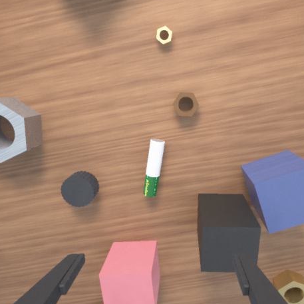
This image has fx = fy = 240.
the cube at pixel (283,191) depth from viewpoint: 5.7 inches
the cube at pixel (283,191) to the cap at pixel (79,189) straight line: 5.7 inches
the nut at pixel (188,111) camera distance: 6.6 inches
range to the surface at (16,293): 9.5 inches
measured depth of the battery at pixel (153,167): 7.1 inches
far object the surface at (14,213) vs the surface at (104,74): The surface at (14,213)
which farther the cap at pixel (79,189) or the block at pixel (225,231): The cap
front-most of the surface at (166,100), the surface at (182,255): The surface at (166,100)
